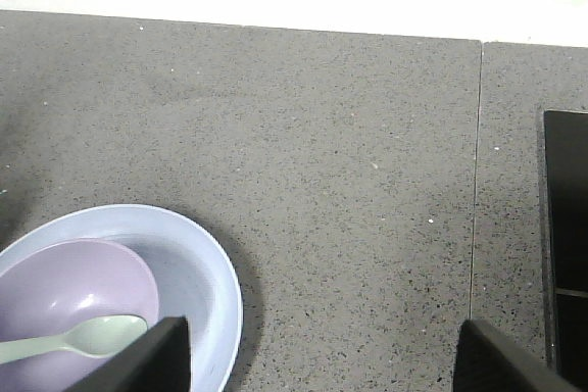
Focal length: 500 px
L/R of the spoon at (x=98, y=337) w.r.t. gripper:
Left.
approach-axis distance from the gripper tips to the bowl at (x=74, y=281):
26 cm.
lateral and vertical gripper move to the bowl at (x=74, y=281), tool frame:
Left 20 cm / down 11 cm.
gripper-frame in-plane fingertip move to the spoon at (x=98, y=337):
Left 17 cm / down 14 cm.
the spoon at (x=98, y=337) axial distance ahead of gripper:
22 cm.
